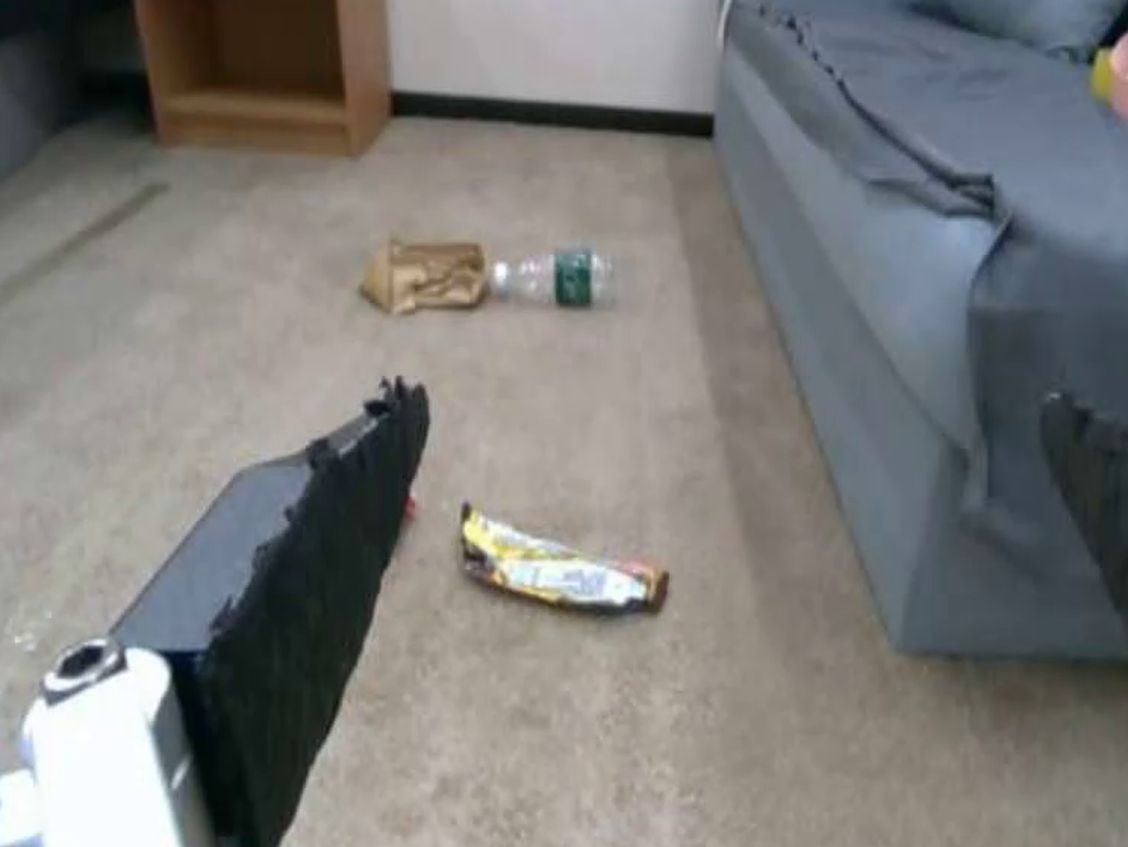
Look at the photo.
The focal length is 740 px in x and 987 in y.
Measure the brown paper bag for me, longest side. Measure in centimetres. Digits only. 17.5
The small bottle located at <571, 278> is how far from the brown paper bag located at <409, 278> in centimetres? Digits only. 23.5
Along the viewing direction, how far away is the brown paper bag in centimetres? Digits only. 107.0
